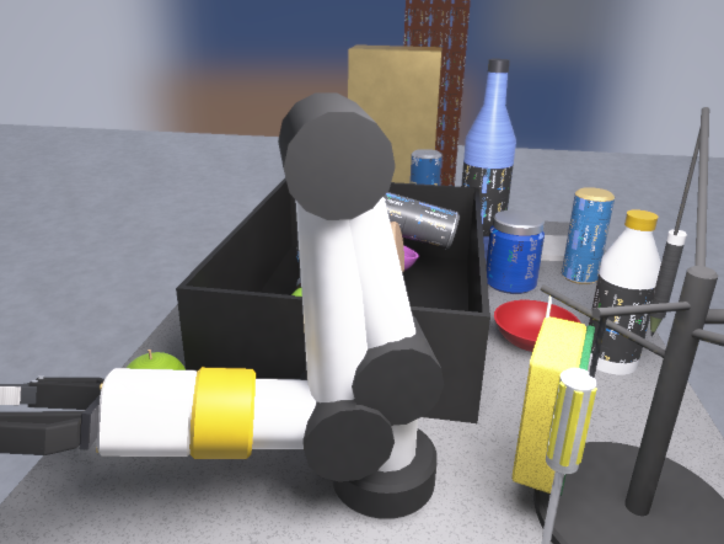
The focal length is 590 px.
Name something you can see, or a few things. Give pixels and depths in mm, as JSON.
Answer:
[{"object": "bottle", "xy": [491, 149], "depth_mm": 863}, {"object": "bowl", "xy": [526, 320], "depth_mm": 748}, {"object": "marker", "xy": [666, 275], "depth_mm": 556}, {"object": "sponge", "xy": [545, 369], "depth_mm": 413}]

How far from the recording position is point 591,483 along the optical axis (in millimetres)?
496

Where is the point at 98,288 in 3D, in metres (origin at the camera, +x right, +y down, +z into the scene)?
(-1.178, 0.074, 2.625)

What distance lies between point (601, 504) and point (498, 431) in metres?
0.12

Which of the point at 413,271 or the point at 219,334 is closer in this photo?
the point at 219,334

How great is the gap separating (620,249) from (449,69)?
7.790 ft

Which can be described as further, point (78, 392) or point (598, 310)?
point (78, 392)

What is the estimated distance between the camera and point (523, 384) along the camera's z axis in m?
0.64

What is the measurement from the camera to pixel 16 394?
1.481 ft

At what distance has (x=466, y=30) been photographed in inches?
106.69

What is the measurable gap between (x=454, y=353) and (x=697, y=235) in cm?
22.8

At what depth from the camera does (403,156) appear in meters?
2.38

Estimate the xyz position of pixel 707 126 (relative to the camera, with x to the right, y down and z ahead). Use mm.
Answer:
(284, -120, 482)

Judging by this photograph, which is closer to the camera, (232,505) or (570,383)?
(570,383)

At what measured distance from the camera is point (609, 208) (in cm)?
81.6

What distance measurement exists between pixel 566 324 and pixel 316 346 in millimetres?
198

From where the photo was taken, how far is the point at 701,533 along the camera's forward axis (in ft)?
1.48

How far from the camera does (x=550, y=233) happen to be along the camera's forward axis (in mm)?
1052
